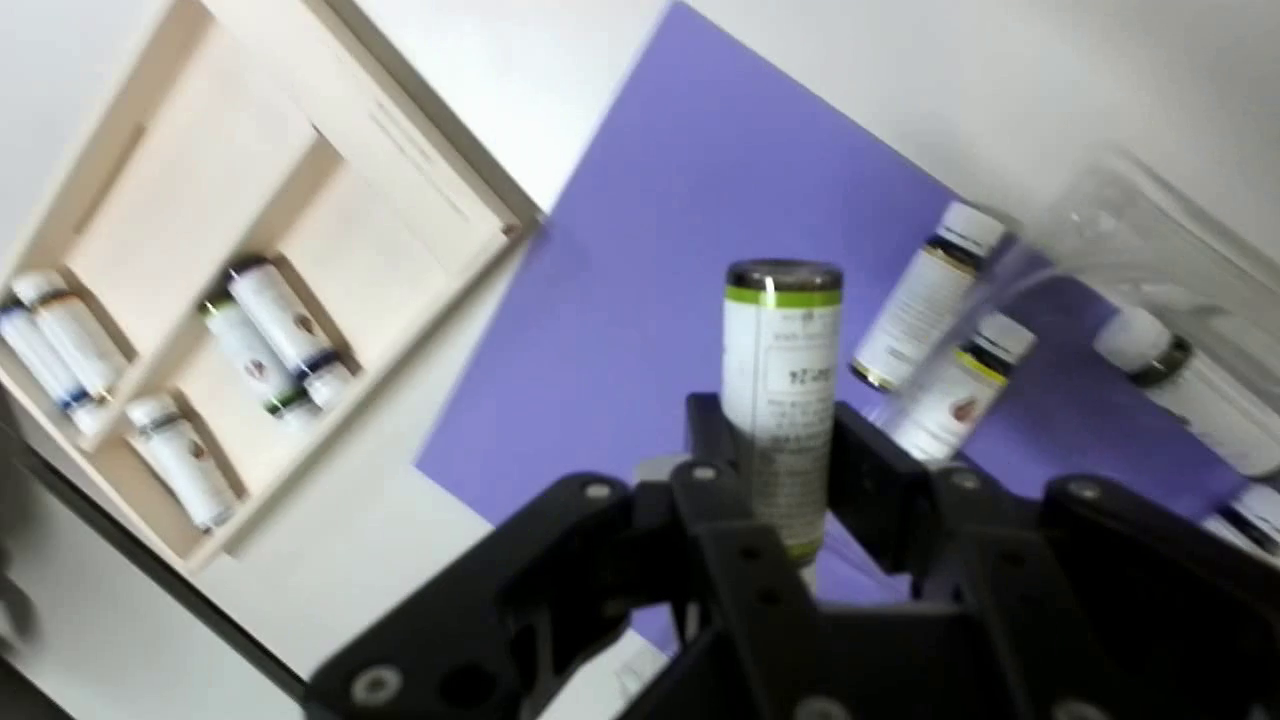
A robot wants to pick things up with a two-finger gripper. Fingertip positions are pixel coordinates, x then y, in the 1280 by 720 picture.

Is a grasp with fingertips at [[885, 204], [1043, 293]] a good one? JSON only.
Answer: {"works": true}

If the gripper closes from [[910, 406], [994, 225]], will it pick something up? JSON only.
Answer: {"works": false, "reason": "too_narrow"}

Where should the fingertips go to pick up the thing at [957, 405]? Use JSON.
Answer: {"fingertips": [[864, 283], [1030, 371]]}

